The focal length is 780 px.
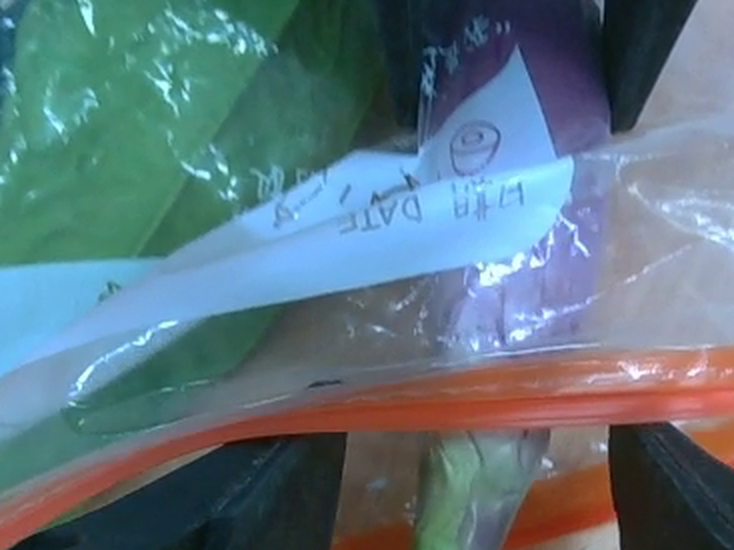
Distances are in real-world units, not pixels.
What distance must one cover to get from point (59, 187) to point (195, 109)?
0.027 metres

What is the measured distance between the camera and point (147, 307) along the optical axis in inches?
4.85

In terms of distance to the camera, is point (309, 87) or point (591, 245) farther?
point (309, 87)

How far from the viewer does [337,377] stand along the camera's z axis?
120mm

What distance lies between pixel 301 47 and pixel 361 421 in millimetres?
74

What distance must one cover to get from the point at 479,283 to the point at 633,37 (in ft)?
0.159

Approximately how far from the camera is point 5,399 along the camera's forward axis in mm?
126

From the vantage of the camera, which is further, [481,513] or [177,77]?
[177,77]

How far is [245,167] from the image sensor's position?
0.485 ft

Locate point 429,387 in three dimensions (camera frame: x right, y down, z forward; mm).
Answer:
(9, 16, 112)

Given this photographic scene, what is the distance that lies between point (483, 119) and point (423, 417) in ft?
0.171

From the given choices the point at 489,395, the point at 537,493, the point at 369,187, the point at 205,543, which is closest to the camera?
the point at 205,543

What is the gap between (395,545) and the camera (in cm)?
16.0

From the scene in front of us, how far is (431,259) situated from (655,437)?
0.143 feet

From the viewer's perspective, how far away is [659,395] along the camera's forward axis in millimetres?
114

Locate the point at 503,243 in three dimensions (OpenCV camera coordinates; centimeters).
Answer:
(2.2, -0.5, 12.2)

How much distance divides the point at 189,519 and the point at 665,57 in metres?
0.102

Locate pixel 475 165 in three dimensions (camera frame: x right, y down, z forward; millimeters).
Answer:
(18, -18, 129)

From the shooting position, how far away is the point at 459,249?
0.398ft

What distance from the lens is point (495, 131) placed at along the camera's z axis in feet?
0.427

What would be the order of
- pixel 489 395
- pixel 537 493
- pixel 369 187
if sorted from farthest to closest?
pixel 537 493 → pixel 369 187 → pixel 489 395

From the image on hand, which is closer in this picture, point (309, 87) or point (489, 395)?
point (489, 395)

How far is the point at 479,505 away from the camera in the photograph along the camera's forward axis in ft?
0.372
